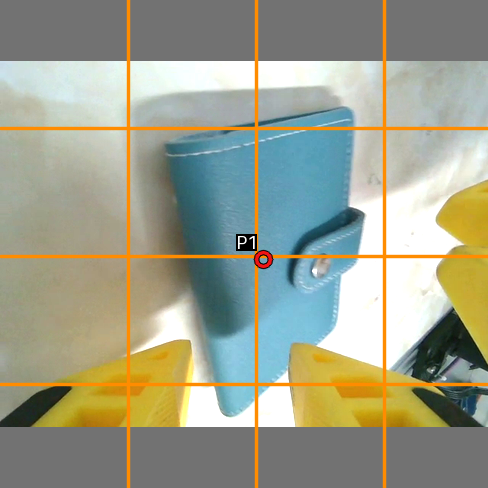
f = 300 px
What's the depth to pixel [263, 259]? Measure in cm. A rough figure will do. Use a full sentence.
The camera is separated from pixel [263, 259] by 10 cm.

